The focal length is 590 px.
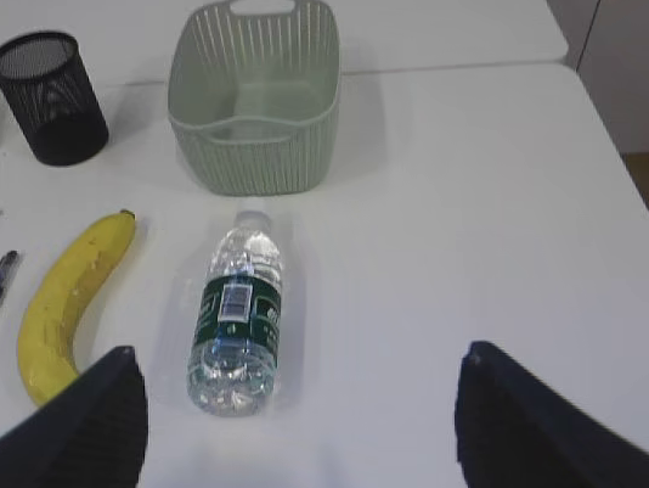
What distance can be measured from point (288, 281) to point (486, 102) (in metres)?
0.303

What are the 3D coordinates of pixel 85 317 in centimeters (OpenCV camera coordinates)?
(-19.6, 6.0, 48.4)

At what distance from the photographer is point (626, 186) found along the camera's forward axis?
550 mm

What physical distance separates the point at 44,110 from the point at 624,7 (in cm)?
117.7

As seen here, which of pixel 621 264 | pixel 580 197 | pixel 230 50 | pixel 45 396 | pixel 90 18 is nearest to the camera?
pixel 45 396

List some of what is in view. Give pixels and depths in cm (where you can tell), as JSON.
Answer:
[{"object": "water bottle", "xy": [233, 314]}, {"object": "basket", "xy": [255, 101], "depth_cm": 65.6}]

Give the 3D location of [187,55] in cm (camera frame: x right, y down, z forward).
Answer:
(-13.5, -18.7, 58.5)

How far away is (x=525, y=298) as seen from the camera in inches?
18.84

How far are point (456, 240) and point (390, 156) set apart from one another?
4.73 inches

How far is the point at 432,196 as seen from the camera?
554 mm

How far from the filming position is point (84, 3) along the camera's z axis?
817 millimetres

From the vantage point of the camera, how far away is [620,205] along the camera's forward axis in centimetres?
53.7

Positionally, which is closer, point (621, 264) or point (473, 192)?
point (621, 264)

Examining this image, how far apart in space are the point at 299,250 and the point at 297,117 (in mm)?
181

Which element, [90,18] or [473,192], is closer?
[473,192]

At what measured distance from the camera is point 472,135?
1.987 feet

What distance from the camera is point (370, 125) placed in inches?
24.52

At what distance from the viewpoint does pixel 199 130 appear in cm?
48.6
